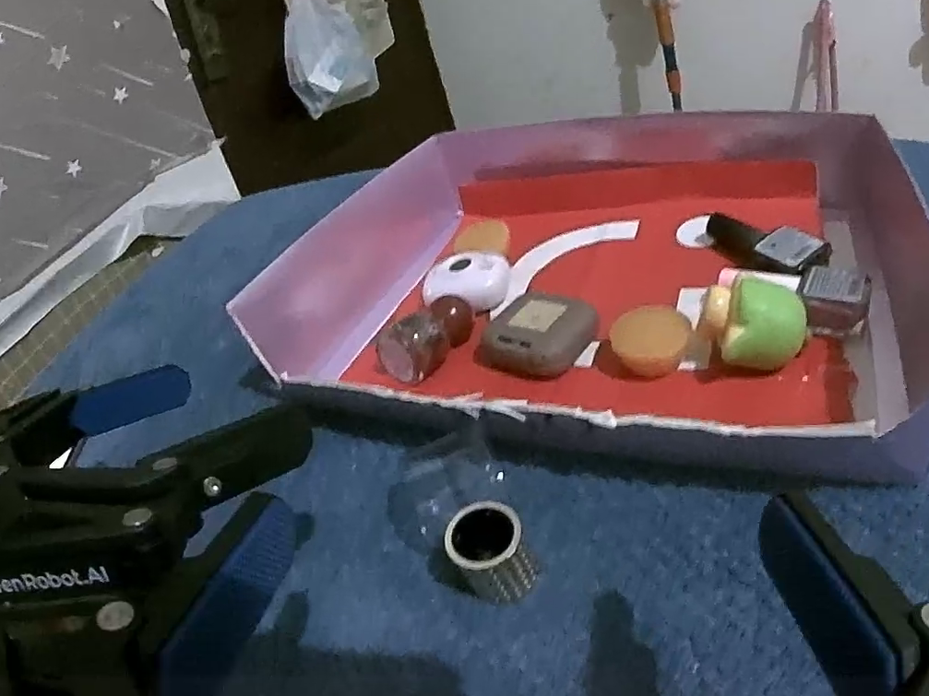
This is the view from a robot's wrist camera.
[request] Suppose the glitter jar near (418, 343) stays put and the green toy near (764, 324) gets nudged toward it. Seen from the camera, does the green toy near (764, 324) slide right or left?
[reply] left
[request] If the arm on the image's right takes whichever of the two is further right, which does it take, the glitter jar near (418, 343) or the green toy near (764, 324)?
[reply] the green toy
